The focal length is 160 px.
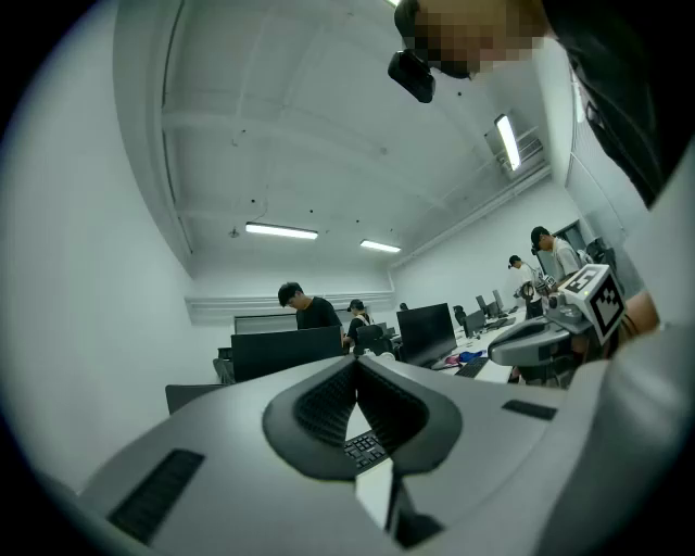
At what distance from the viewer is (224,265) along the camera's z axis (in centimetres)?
296.1

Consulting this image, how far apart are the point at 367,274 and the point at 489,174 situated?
399.6 cm

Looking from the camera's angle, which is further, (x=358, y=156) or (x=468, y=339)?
(x=358, y=156)

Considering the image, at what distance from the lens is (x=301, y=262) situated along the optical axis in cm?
389.6

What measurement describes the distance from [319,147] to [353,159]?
0.549m

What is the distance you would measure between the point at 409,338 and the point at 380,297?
3.848m

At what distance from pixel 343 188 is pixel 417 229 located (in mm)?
2561

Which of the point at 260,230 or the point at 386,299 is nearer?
the point at 260,230

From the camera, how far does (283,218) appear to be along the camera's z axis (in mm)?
2968

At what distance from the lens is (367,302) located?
448.1 centimetres

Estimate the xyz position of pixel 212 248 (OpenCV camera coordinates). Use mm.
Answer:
(-2996, -622, 2933)

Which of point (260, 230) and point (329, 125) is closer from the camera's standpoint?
point (329, 125)

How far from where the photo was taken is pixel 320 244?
385.9cm

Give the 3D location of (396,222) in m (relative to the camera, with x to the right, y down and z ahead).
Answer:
(1.161, -1.348, 3.848)

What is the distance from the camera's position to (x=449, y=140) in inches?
78.95

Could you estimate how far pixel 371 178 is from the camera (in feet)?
8.631

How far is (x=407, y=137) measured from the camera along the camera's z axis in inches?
77.47
